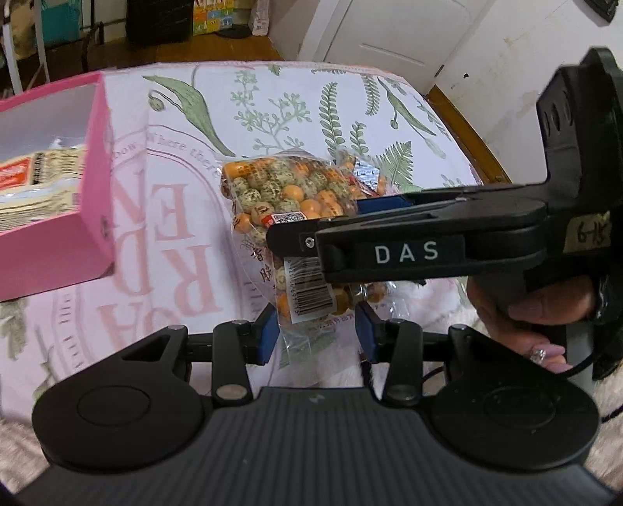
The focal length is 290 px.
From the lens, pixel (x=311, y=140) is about 41.1 cm away.
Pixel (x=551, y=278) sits 9.1 cm from the camera.
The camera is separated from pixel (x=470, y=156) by 156.4 cm.
